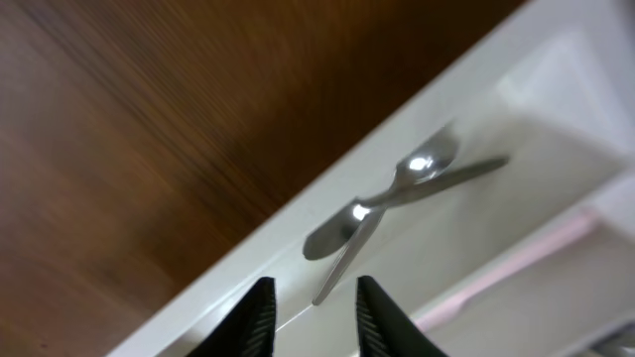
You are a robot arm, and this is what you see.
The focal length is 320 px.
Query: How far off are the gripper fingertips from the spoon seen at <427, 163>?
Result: 124 mm
